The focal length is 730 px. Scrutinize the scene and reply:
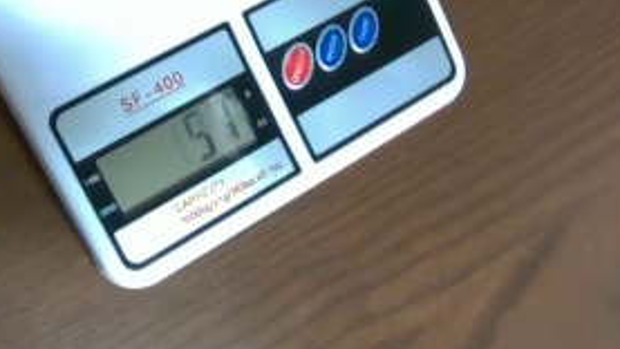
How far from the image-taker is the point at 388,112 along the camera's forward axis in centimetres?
26.5

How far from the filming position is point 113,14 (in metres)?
0.22

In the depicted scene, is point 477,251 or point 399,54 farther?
point 477,251

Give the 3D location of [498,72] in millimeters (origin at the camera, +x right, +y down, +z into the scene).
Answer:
(70, -39, 306)

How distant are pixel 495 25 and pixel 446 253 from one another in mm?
94

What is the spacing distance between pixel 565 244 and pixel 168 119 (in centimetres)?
16.9

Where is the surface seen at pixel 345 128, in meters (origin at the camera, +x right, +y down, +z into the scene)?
(0.011, -0.015, 0.256)

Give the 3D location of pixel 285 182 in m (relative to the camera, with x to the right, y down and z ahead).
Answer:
(-0.009, 0.003, 0.244)

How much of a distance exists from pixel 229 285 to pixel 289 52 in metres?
0.08

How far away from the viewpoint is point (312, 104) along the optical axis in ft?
0.82

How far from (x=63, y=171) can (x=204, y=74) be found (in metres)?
0.06

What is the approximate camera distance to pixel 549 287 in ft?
0.99

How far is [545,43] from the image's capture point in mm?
319

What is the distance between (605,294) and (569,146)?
0.196 ft

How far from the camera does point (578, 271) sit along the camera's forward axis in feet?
1.01

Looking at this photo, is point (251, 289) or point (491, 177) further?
point (491, 177)

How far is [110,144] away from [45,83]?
0.03m

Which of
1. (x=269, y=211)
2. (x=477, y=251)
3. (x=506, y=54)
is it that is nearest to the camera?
(x=269, y=211)

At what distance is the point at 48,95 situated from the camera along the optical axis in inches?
8.11

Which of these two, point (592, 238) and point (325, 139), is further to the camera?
point (592, 238)

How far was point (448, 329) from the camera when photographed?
0.28 meters

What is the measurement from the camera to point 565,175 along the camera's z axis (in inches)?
12.30

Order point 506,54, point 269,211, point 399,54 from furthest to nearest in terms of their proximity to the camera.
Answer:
point 506,54, point 399,54, point 269,211
